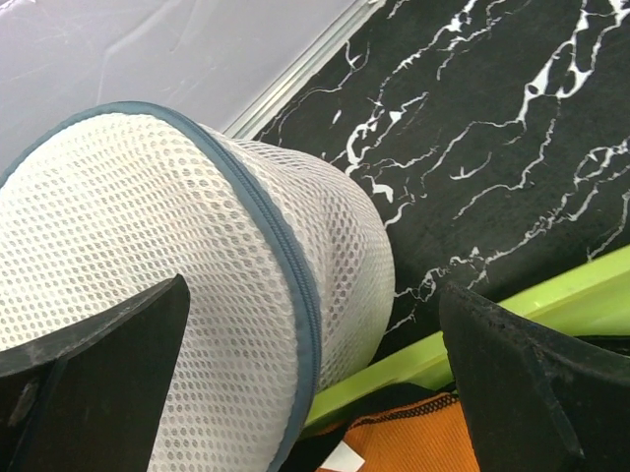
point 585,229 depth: 9.1 inches
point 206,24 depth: 10.3 inches
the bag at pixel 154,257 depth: 6.2 inches
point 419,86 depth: 10.8 inches
